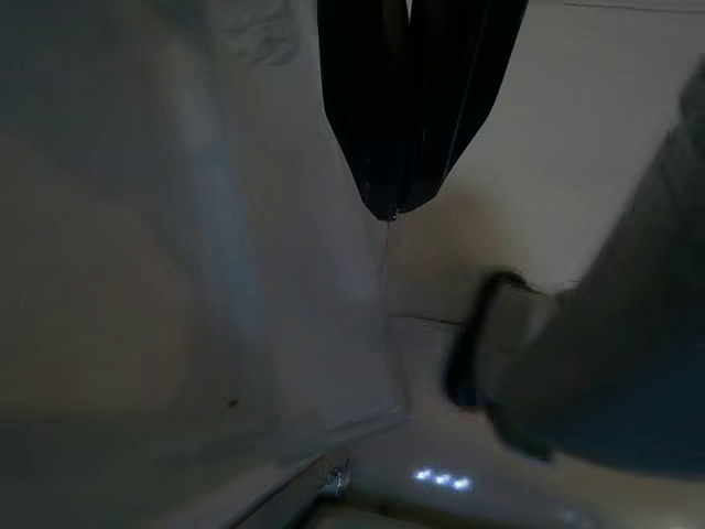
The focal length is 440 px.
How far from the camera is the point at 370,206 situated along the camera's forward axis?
98 mm

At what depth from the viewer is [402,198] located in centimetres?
9.4
